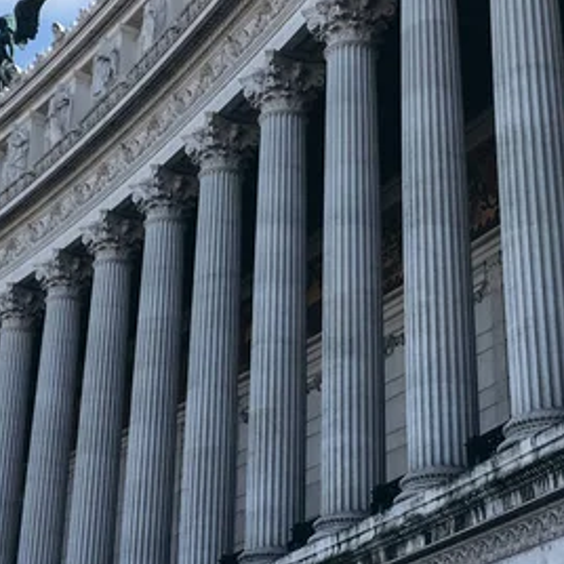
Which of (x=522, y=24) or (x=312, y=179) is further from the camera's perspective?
(x=312, y=179)

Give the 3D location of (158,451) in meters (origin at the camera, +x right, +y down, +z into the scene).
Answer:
(-3.27, 4.49, 34.97)

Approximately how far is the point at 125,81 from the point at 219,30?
5.15 metres

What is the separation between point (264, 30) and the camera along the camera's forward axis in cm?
3464

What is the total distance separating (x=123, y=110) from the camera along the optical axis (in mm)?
40113

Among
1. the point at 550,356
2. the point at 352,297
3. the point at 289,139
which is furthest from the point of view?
the point at 289,139

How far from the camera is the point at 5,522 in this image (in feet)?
138

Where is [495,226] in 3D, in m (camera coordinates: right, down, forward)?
(6.11, -1.57, 38.30)

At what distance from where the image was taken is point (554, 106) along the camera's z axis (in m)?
23.3

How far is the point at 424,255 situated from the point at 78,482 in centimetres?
1674

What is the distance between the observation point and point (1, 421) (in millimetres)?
43498

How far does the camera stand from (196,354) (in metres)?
33.6

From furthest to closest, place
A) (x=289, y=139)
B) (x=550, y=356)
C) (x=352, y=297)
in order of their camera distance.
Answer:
1. (x=289, y=139)
2. (x=352, y=297)
3. (x=550, y=356)

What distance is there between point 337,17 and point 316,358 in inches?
610

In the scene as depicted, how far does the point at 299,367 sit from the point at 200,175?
8.18 m

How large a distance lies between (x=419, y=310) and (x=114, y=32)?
23.9 metres

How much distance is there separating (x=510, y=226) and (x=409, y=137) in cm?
486

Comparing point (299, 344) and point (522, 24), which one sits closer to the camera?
point (522, 24)

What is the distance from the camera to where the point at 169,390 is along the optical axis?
118 feet

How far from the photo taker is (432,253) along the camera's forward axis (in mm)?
24964

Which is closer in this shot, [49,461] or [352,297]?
[352,297]

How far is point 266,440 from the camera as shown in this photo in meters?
29.2

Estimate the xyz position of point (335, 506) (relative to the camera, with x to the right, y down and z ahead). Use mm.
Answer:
(1040, 4332, 25434)
